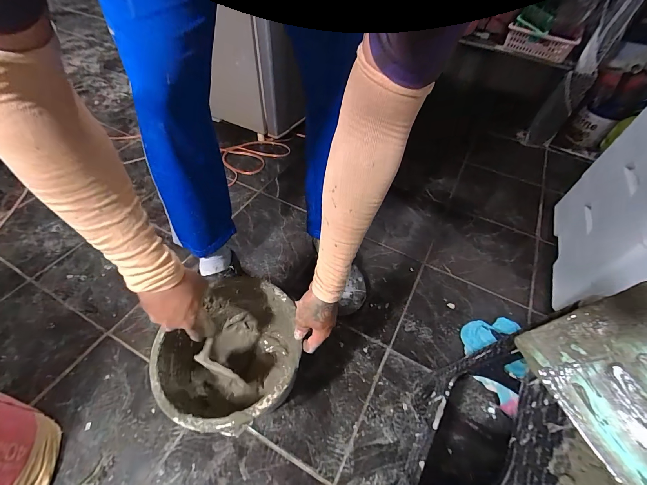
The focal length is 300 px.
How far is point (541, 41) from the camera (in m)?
1.143
